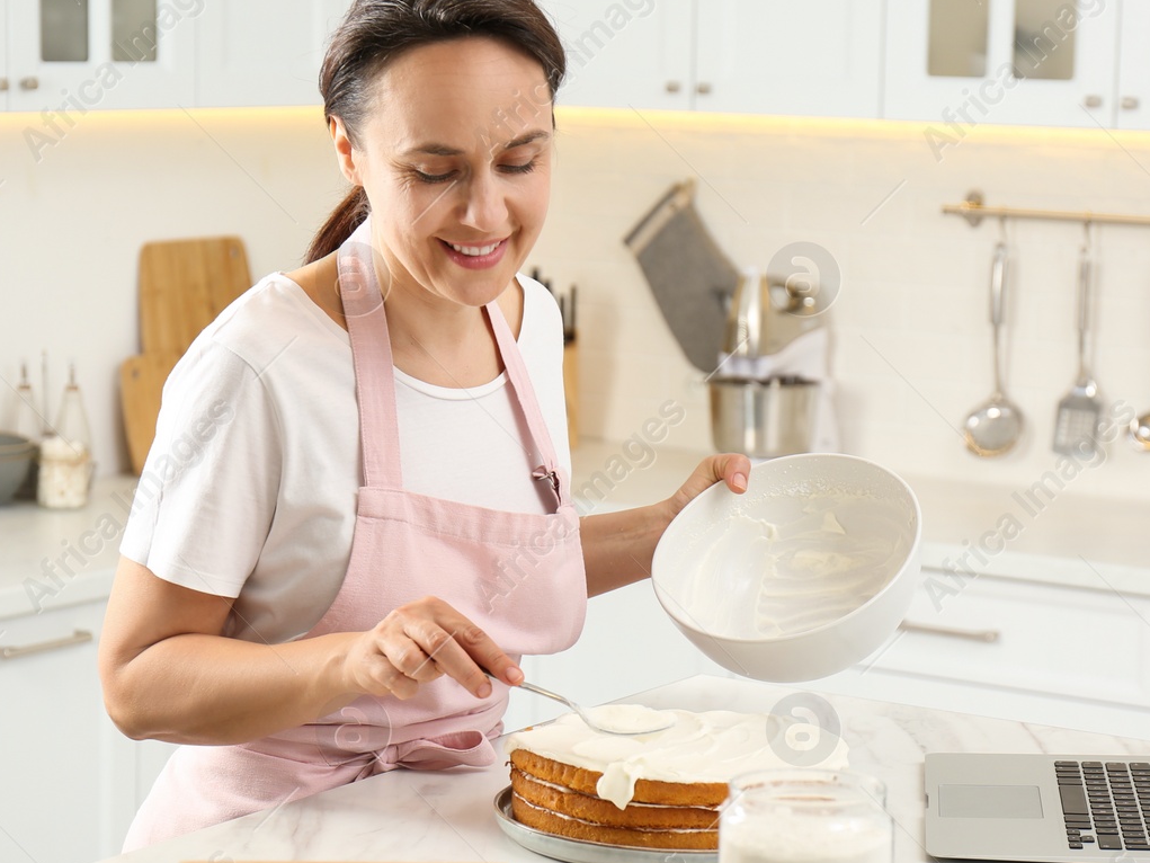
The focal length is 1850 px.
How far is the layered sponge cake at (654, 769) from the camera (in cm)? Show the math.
Opposite edges: (507, 739), (846, 764)
True size ≈ 25.6 cm
Size in the image = √((846 - 507)² + (764 - 739)²) = 340 px
Depth = focal length · true size / size in the image = 1850 · 25.6 / 340 = 139.3 cm
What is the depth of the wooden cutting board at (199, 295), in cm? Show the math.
Opposite edges: (181, 239), (181, 356)
True size ≈ 23.1 cm
Size in the image = 356 - 239 = 117 px
Depth = focal length · true size / size in the image = 1850 · 23.1 / 117 = 365.3 cm
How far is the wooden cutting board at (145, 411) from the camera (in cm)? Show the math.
Opposite edges: (170, 354), (130, 471)
True size ≈ 23.7 cm
Size in the image = √((170 - 130)² + (471 - 354)²) = 124 px
Depth = focal length · true size / size in the image = 1850 · 23.7 / 124 = 353.6 cm
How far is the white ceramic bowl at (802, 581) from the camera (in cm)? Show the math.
Opposite edges: (651, 567), (919, 567)
True size ≈ 24.6 cm
Size in the image = 919 - 651 = 268 px
Depth = focal length · true size / size in the image = 1850 · 24.6 / 268 = 169.8 cm
